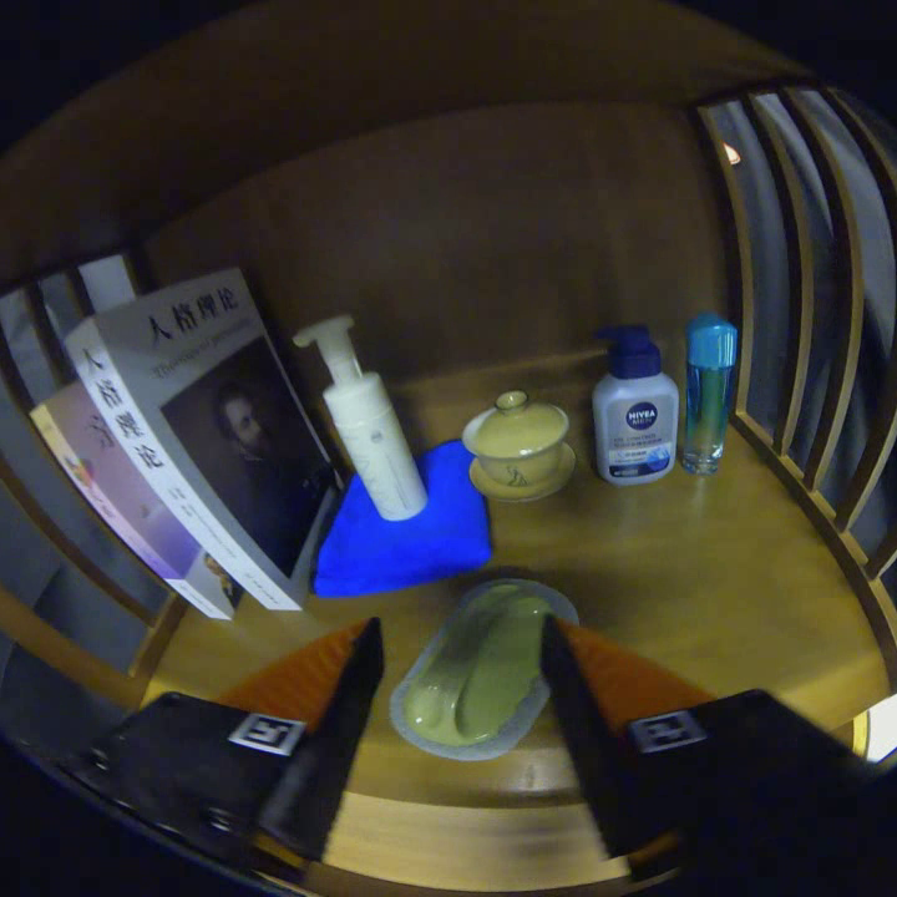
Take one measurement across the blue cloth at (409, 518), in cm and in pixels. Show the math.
Real span: about 12.5 cm
Opposite edges: (325, 538), (484, 501)
Apparent span = sqrt((484 - 325)^2 + (538 - 501)^2) = 163 px
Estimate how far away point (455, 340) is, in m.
0.327
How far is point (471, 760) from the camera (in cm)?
15.8
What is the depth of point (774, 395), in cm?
26.4
